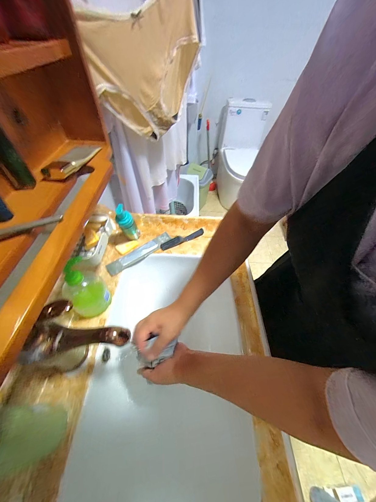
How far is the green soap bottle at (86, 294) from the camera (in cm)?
41.1
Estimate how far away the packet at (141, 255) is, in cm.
57.3
